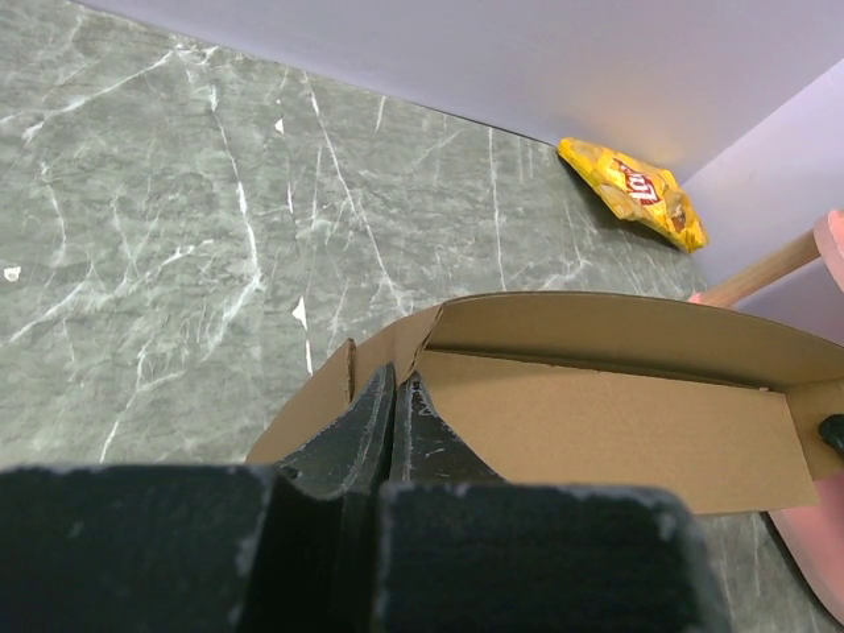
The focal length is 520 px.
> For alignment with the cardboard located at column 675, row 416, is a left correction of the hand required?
No.
